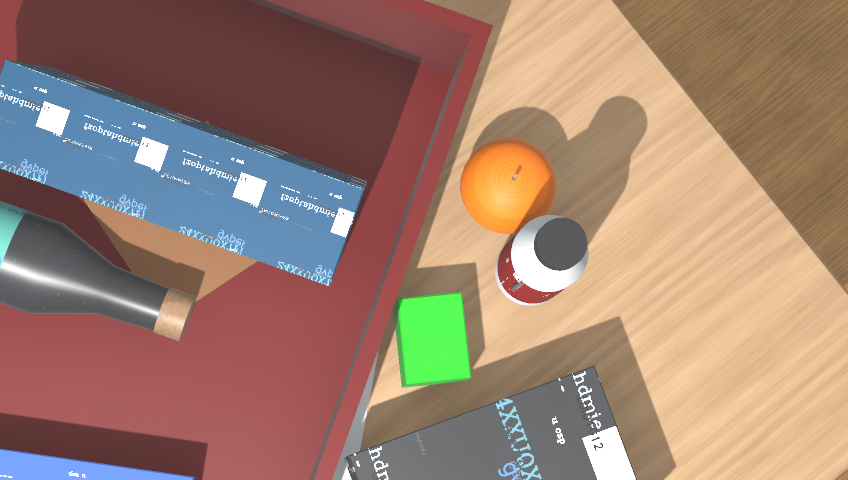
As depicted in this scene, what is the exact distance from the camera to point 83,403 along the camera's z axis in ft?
4.32

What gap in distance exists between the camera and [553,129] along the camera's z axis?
1.37 m

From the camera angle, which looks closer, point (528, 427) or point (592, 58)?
point (528, 427)

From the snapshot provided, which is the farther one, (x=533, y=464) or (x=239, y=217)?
(x=533, y=464)

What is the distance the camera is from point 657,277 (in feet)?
4.46

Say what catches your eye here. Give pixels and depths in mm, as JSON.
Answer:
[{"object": "box", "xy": [175, 171], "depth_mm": 1181}]

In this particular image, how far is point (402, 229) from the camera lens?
48.79 inches

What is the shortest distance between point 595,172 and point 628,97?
5.6 centimetres

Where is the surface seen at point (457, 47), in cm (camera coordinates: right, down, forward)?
(2.1, -12.0, 129.0)

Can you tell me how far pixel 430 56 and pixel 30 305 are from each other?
0.30 m

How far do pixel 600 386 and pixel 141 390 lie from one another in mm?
292

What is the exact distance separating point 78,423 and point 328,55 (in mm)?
288

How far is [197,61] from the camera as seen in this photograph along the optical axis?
1.35 m

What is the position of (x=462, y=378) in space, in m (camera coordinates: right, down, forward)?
(0.024, 0.087, 1.303)

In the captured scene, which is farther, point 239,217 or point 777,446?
point 777,446

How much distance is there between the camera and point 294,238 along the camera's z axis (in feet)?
3.88

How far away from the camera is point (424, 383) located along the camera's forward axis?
131.4 cm

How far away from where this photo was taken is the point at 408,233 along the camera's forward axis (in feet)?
4.04
